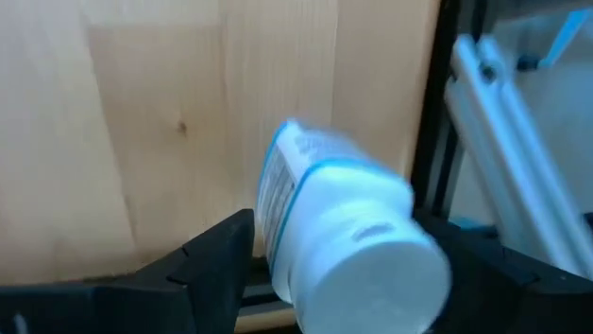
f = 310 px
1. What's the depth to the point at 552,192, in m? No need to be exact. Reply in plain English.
Seen from the camera, the point at 552,192 lies at a depth of 0.13 metres.
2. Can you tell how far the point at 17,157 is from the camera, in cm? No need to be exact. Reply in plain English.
The distance between the lens and the point at 17,157 is 12 centimetres.
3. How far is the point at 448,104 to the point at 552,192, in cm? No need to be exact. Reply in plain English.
From the point at 448,104 to the point at 552,192 it is 6 centimetres.
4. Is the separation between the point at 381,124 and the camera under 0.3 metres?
yes
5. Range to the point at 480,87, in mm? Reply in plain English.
The depth of the point at 480,87 is 147 millimetres.
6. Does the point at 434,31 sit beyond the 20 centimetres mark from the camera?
no
